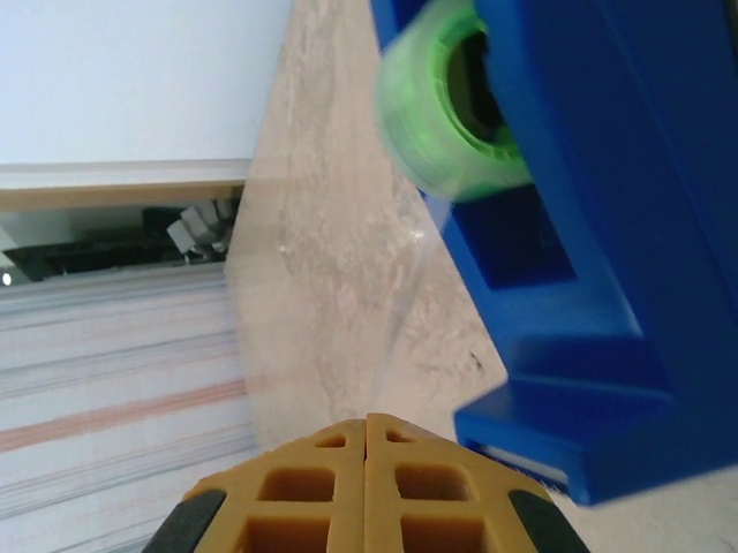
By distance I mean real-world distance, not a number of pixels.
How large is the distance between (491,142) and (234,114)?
23.26 inches

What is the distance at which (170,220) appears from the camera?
11.761 ft

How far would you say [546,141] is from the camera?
0.289 ft

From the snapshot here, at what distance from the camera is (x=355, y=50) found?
0.951ft

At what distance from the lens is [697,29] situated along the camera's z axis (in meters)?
0.099

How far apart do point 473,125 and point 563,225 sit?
28 millimetres

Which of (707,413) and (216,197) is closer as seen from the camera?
(707,413)

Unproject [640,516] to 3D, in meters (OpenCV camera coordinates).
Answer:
(0.092, 0.081, 0.150)

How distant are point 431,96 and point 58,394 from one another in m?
0.940

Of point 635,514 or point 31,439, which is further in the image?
point 31,439

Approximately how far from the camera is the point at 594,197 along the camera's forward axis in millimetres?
87

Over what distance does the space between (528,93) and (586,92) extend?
1.1 cm

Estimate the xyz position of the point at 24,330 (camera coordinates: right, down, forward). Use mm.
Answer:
(-617, 102, 814)

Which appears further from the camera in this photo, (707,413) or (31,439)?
(31,439)

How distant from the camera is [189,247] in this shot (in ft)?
10.039

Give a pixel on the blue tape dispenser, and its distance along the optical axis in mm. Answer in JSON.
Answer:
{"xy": [600, 230], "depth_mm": 88}

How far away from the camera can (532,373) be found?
0.124 meters

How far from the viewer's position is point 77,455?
78.6 centimetres
